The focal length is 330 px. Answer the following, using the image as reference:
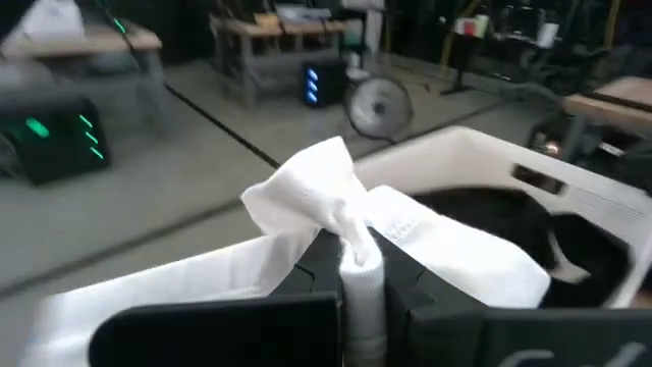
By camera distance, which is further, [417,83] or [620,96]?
[417,83]

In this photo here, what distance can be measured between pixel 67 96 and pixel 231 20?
1.752 metres

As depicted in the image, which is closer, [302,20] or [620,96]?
[620,96]

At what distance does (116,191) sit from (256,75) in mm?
1807

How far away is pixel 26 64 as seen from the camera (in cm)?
218.6

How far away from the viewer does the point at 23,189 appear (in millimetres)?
2180

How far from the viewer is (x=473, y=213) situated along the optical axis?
0.418 meters

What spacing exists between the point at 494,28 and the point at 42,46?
419.9 centimetres

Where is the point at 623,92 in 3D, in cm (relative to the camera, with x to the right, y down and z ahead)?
(148.1, -47.5, 163.6)

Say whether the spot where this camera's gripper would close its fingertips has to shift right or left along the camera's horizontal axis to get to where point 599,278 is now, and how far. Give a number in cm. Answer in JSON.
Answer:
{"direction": "right", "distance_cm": 27.6}

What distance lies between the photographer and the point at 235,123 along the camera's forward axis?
322.3cm

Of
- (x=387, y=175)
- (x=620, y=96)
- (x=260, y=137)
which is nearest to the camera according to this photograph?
(x=387, y=175)

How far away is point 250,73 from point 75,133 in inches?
64.47

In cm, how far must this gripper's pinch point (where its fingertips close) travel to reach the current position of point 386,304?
3.8

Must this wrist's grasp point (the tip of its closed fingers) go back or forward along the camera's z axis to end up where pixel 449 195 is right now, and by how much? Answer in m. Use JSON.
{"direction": "forward", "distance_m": 0.342}

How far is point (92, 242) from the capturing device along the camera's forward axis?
179.8 cm

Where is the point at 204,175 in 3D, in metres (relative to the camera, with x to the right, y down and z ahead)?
(-0.909, -0.083, 2.415)

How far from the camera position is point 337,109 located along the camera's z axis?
365.6 cm

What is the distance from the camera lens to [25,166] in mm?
2150

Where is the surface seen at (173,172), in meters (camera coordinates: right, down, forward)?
(-1.146, -0.107, 2.435)

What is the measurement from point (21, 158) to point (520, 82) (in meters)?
4.681

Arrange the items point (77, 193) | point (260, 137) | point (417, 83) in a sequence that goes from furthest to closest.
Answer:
point (417, 83) → point (260, 137) → point (77, 193)

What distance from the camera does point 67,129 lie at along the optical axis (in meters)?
2.241

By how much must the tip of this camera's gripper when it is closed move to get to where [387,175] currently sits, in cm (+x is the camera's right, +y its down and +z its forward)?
(7.6, -3.6, 37.3)

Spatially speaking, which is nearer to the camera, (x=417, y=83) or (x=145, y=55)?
(x=145, y=55)

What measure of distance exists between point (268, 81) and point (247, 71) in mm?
261

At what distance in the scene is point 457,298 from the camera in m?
0.062
